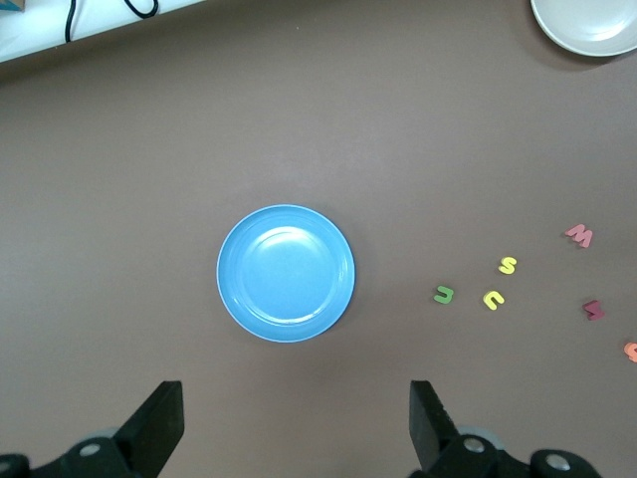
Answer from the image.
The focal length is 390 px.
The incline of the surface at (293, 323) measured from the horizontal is 24 degrees.
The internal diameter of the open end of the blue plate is 18.6 centimetres.
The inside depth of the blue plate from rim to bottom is 1.8 centimetres.
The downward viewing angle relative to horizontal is 86 degrees.
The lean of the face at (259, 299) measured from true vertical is 86 degrees.
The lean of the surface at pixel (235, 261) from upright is 67 degrees.
